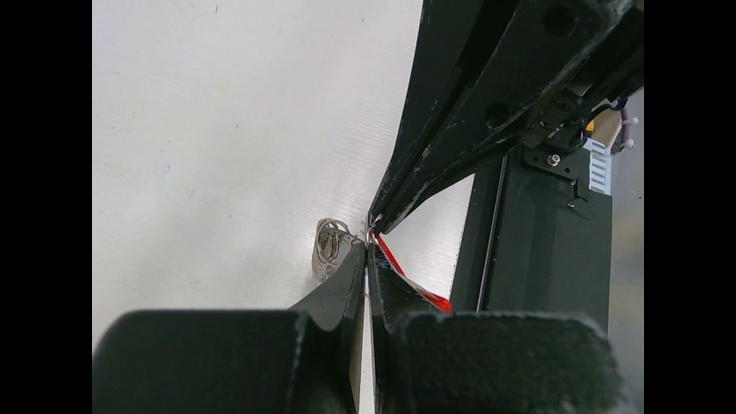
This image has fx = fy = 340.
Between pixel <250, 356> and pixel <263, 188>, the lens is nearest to pixel <250, 356>.
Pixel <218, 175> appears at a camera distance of 33.2 cm.
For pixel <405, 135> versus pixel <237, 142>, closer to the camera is pixel <405, 135>.
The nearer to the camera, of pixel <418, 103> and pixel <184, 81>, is pixel <418, 103>.
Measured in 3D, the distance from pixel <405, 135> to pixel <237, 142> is 26.3 cm.
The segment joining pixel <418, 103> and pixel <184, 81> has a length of 33.3 cm.
